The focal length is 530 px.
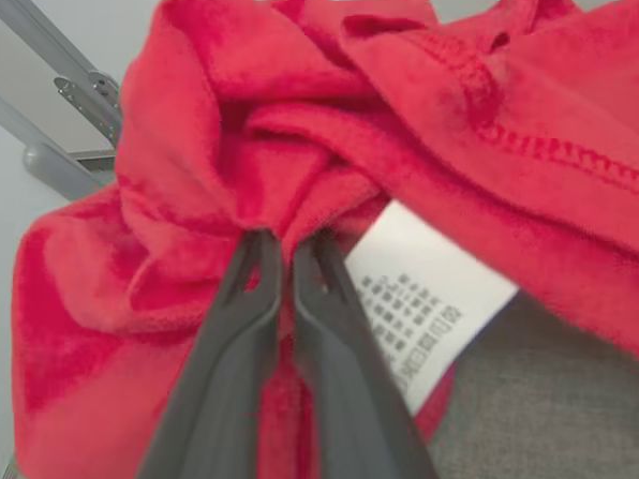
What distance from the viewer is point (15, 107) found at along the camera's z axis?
57.1 centimetres

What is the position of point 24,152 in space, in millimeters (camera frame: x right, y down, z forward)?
(-345, -102, 576)

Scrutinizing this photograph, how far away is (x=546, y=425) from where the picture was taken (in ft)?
0.421

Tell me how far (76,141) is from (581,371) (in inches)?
26.73

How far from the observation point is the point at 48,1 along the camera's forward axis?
22.12 inches

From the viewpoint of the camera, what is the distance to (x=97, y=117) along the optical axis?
697 millimetres

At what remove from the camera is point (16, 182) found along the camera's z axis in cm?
57.0

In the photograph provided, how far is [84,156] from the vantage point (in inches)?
26.95

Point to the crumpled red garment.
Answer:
(549, 108)

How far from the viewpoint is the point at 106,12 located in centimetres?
56.2

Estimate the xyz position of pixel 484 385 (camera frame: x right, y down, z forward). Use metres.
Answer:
(0.041, 0.036, 0.139)

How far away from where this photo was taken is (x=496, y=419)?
0.133m
